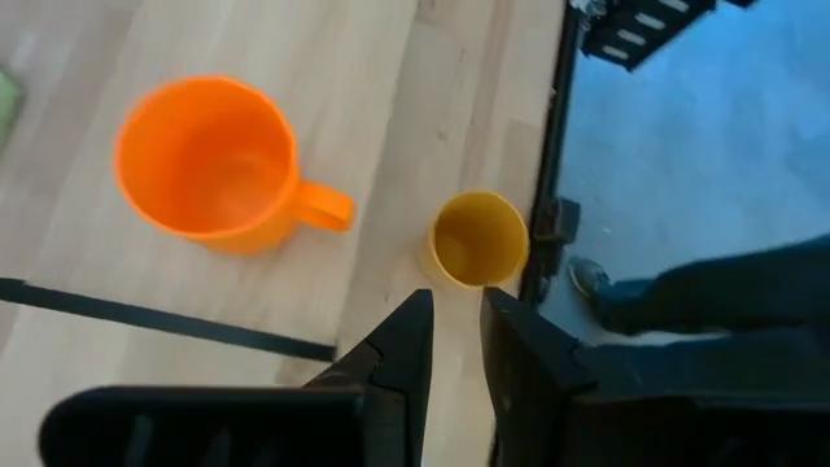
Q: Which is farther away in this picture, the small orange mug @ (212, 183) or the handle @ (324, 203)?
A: That would be the small orange mug.
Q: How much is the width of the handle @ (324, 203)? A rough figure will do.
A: 3 centimeters
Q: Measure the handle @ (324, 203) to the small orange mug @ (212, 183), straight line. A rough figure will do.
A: They're about 10 centimeters apart.
